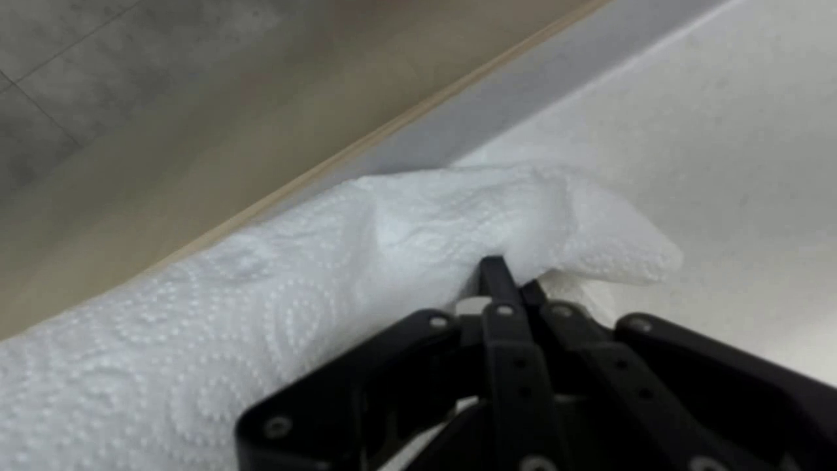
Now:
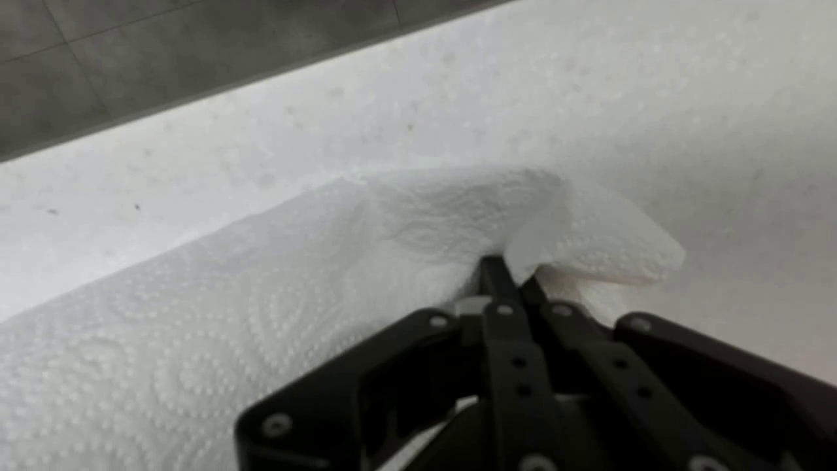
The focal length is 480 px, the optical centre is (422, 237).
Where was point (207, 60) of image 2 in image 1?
[160, 65]
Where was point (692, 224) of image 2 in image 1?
[686, 247]
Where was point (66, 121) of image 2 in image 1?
[42, 162]
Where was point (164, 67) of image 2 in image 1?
[119, 83]
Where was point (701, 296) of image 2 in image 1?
[703, 294]
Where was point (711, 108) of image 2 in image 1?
[689, 158]
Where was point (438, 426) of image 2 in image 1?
on the gripper
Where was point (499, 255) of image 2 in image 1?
moved
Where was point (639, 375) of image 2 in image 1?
on the gripper
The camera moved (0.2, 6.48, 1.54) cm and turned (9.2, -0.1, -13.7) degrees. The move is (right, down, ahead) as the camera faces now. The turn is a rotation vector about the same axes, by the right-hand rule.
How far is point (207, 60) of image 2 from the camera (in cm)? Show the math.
Same point in image 1: (160, 65)
Lens distortion: small
With the camera's turn undone = (160, 65) rotated by (-9.2, 0.1, 13.7) degrees = (211, 94)
Shift in y = 94 - 60 = 34 px
Pixels from centre = 94 - 237 = -143 px
Depth = (focal length * move down - pixels from centre * move ahead) / shift = (480 * 6.48 - (-143) * 1.54) / 34 = (3110.4 - (-220.22)) / 34 = 3330.62 / 34 = 98.0 cm
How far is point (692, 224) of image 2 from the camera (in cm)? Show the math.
Same point in image 1: (686, 247)
Lens distortion: small
With the camera's turn undone = (686, 247) rotated by (-9.2, 0.1, 13.7) degrees = (675, 389)
Shift in y = 389 - 224 = 165 px
Pixels from centre = 389 - 237 = 152 px
Depth = (focal length * move down - pixels from centre * move ahead) / shift = (480 * 6.48 - 152 * 1.54) / 165 = (3110.4 - 234.08) / 165 = 2876.32 / 165 = 17.4 cm
